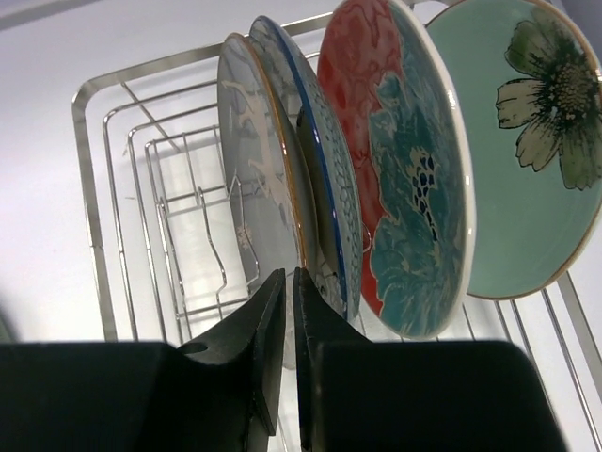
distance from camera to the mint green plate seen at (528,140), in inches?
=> The mint green plate seen at (528,140) has a depth from the camera of 8.5 in.
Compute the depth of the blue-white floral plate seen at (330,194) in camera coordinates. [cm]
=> The distance between the lens and the blue-white floral plate seen at (330,194) is 15.0 cm.
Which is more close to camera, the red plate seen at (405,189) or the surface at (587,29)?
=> Between the red plate seen at (405,189) and the surface at (587,29), the one more in the foreground is the red plate seen at (405,189).
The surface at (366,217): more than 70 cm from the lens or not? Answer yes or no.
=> No
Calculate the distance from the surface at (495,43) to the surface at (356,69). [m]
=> Measured point to point, the surface at (495,43) and the surface at (356,69) are 0.084 m apart.
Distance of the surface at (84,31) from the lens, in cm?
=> The surface at (84,31) sits 42.2 cm from the camera.
